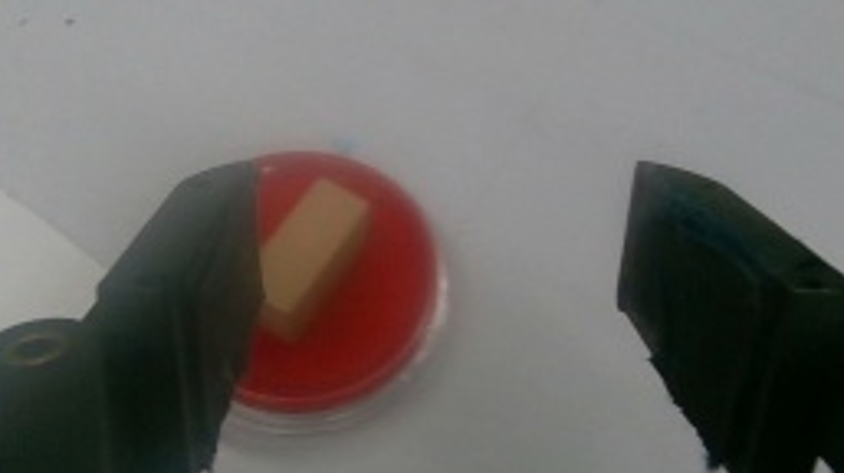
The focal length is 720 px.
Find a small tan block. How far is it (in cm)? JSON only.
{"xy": [313, 247], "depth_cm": 16.8}
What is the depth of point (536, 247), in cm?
21.5
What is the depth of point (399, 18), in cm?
26.2
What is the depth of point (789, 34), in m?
0.272
